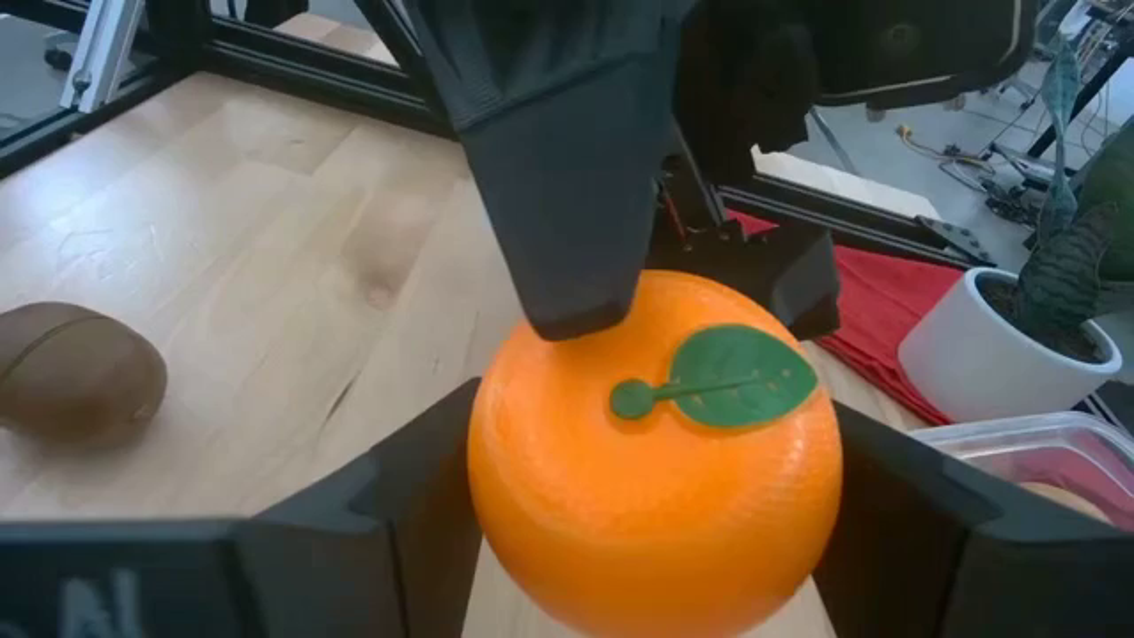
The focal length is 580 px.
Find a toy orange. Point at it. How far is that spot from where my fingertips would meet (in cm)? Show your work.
Where the fingertips would meet: at (620, 410), depth ≈ 10.9 cm
Toy orange: at (660, 505), depth ≈ 6.5 cm
Forward = object depth − fingertip depth = 6.5 − 10.9 = -4.4 cm
Right of the fingertips ≈ 0.0 cm
Down from the fingertips ≈ 0.3 cm
Distance = √(forward² + right² + down²) = √((-4.4)² + 0.0² + 0.3²) = 4.4 cm
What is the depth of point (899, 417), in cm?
37.6
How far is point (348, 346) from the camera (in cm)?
30.4
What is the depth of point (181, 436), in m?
0.245
